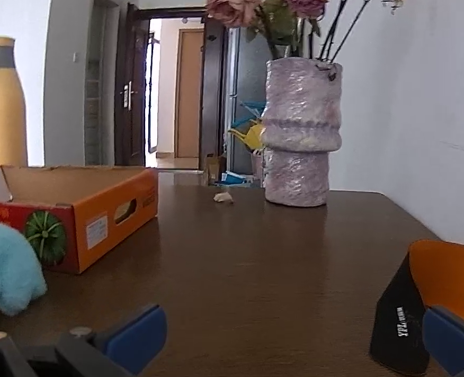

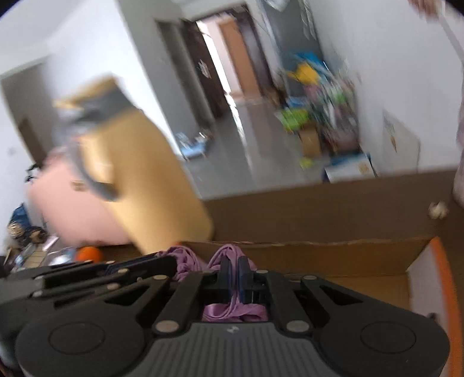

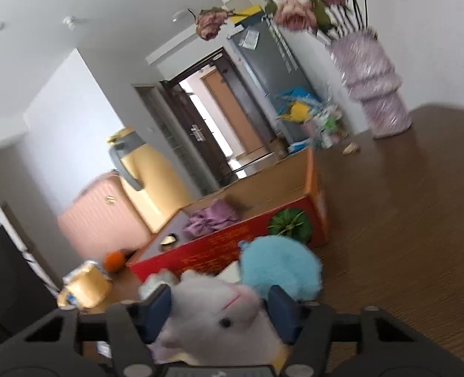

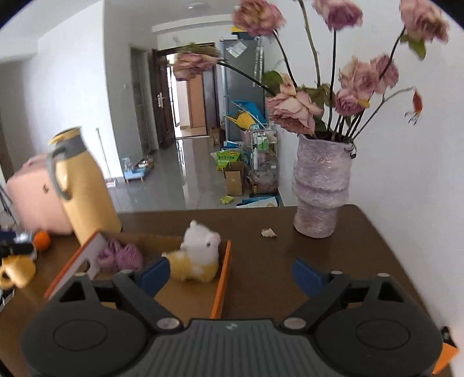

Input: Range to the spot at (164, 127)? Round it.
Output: It's about 4.10 metres away.
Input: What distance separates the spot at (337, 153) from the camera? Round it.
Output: 0.37 metres from the camera.
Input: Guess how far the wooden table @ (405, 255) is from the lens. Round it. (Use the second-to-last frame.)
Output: Around 0.23 metres.
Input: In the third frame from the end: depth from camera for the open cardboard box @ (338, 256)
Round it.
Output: I'd say 0.22 metres.
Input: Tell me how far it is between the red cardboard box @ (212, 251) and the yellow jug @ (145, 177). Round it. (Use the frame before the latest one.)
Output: I get 0.34 metres.
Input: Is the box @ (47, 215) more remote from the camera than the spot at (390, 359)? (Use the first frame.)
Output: yes
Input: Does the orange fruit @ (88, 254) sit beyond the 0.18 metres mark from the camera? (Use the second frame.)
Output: yes
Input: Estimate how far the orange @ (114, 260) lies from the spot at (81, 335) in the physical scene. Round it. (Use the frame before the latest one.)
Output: 0.71 metres
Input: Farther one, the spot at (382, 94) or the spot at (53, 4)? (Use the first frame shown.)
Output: The spot at (53, 4) is further away.
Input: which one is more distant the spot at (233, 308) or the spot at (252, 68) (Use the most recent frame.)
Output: The spot at (252, 68) is further.
